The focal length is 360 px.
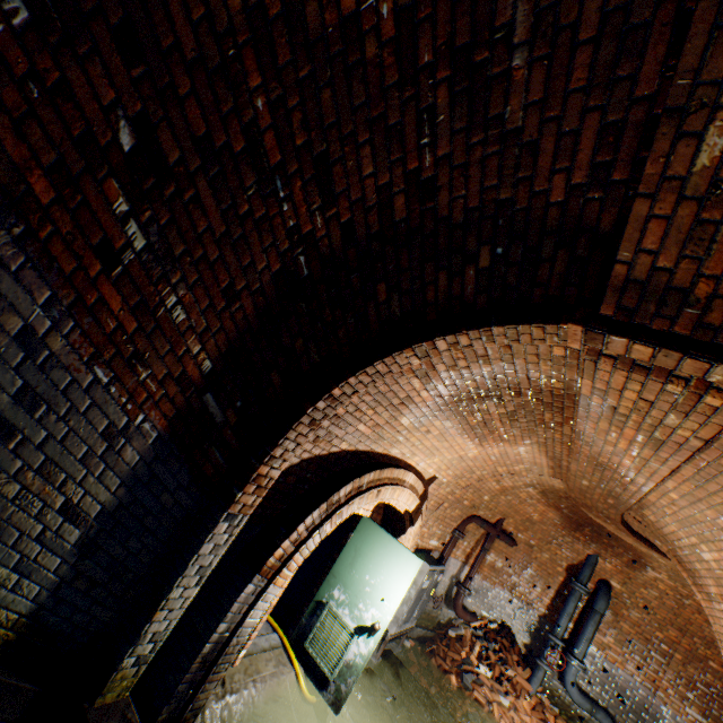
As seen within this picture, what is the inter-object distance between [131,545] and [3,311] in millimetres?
1782

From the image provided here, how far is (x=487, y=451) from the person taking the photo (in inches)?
218

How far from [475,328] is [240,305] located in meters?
1.64

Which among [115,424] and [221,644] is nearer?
[115,424]

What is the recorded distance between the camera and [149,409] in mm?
2293

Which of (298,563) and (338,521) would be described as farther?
(338,521)

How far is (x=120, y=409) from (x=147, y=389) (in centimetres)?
18

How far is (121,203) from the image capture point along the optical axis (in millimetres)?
1789

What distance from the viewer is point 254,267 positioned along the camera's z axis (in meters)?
2.32

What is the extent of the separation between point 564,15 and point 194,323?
2436mm

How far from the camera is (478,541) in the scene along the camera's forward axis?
8.79 meters

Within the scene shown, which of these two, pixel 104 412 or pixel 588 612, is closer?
pixel 104 412

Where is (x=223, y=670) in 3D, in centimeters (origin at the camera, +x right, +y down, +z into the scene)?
(-127, 283, 331)

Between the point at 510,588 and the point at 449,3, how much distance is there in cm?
1102

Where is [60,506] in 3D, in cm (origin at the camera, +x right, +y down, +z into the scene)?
(-177, 85, 212)

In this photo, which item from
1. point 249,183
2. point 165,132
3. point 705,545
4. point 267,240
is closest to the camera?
point 165,132

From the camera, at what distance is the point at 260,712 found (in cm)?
404

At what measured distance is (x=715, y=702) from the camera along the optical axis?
24.7 ft

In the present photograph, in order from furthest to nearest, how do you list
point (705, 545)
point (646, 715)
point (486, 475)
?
1. point (646, 715)
2. point (486, 475)
3. point (705, 545)

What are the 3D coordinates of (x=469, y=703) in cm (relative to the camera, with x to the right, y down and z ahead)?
(212, 670, 709)

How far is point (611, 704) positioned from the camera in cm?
815

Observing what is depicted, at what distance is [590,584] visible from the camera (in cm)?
887

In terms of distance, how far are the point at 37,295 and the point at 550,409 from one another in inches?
163
